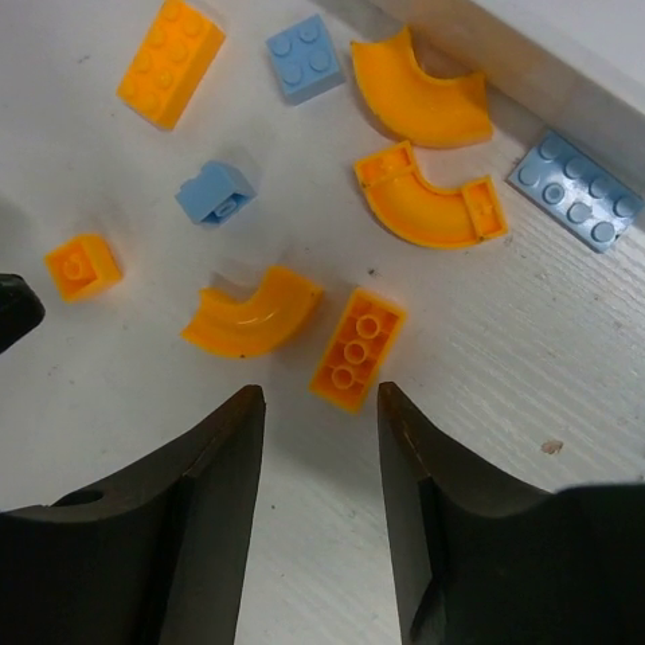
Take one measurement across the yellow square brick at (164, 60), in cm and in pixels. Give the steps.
Real size ≈ 1.8 cm
Edges: (140, 47), (200, 80)
Apparent size = √((200 - 140)² + (80 - 47)²) = 68 px
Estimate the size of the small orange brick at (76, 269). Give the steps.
Real size ≈ 1.9 cm
Edges: (53, 281), (111, 252)
Apparent size = √((111 - 53)² + (281 - 252)²) = 65 px
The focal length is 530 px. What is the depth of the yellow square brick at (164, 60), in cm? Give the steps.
Distance = focal length × real size / apparent size = 530 × 1.8 / 68 = 14.0 cm
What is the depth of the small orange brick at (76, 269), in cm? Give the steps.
Distance = focal length × real size / apparent size = 530 × 1.9 / 65 = 15.5 cm
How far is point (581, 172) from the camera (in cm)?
13.3
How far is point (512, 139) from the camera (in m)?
0.138
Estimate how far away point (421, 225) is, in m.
0.141
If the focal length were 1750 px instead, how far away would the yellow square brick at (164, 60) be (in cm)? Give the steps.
Distance = focal length × real size / apparent size = 1750 × 1.8 / 68 = 46.3 cm
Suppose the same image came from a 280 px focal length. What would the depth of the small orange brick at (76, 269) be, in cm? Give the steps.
Distance = focal length × real size / apparent size = 280 × 1.9 / 65 = 8.2 cm
